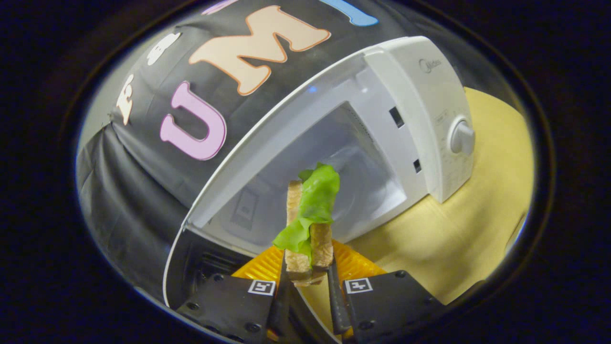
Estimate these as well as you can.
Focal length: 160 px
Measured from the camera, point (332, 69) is 85 millimeters away.
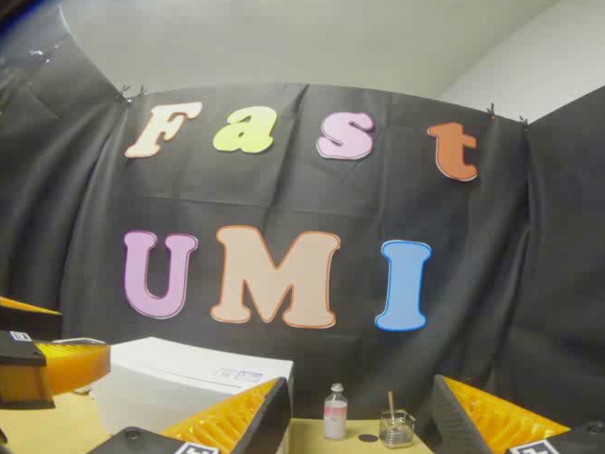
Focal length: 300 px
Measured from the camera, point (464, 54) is 1513 millimeters away.
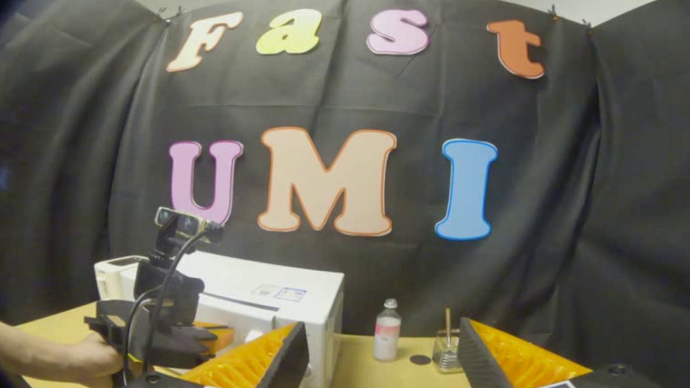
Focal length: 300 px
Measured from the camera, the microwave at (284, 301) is 444 millimeters away.
